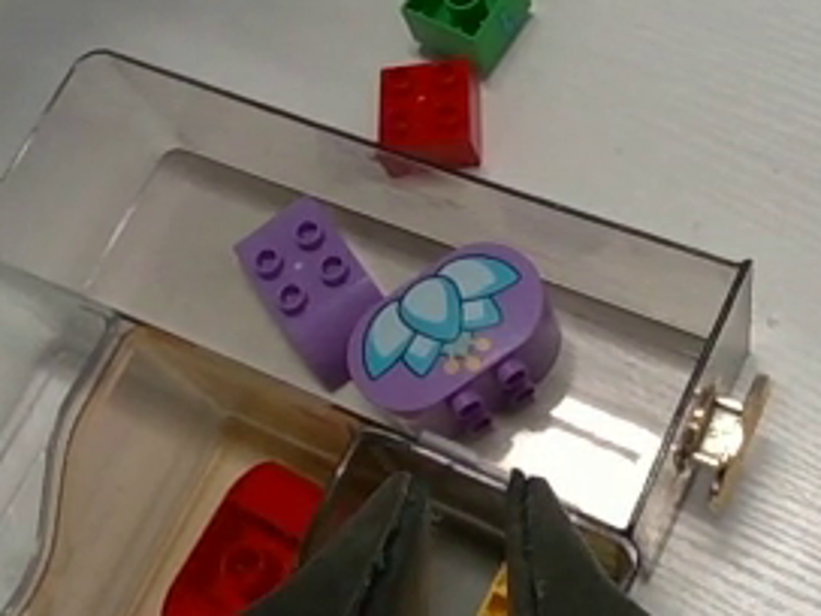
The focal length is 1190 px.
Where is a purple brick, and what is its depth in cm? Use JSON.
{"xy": [306, 273], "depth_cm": 37.9}
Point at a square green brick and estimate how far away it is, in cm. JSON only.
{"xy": [466, 10], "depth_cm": 40.2}
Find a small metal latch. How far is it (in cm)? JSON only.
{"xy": [719, 430], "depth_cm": 32.5}
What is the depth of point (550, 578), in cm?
10.8
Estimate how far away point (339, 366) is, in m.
0.379
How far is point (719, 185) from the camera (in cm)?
38.7
